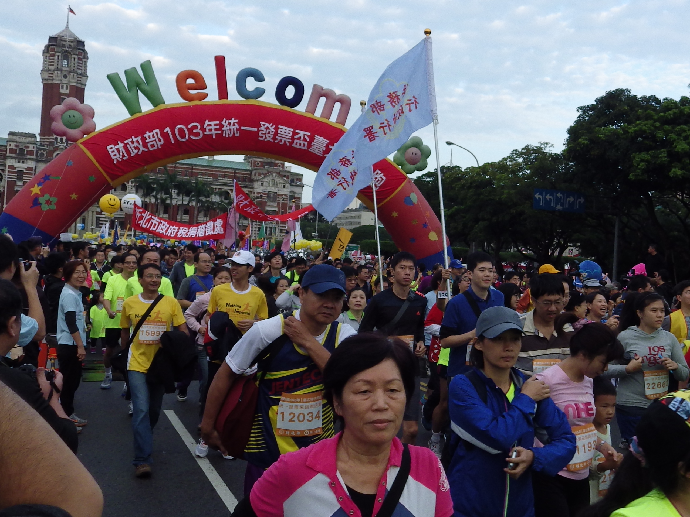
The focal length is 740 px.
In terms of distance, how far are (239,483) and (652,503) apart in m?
4.42

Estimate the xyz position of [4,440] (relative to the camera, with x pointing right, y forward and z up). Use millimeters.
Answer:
(-462, 1060, -248)

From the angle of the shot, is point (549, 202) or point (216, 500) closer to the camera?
point (216, 500)

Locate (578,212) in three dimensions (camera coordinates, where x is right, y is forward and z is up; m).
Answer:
(10.37, 32.28, 2.04)

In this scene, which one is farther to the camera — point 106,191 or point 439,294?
point 106,191

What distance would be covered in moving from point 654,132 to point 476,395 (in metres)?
25.3

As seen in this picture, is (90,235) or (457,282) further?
(90,235)

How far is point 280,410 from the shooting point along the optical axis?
360 cm

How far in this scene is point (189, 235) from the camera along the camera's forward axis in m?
18.9

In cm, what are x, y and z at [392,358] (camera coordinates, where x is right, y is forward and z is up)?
(15, 231, -31)

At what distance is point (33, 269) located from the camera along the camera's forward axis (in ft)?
15.5

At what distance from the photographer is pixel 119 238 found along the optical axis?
67337 mm

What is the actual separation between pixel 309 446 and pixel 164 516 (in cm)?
335

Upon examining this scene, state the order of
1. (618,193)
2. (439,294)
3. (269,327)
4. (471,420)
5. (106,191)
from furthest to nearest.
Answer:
(618,193), (106,191), (439,294), (269,327), (471,420)

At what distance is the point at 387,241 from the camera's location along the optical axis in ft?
193

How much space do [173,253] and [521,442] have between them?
488 inches

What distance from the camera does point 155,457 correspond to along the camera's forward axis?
21.8 ft

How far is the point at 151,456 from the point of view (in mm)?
6433

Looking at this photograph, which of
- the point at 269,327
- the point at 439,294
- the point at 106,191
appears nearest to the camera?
the point at 269,327

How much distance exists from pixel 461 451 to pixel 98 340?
9207 millimetres

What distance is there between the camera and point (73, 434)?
2603 millimetres

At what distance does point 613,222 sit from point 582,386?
33.5 metres

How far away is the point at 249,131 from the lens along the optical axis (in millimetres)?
15443
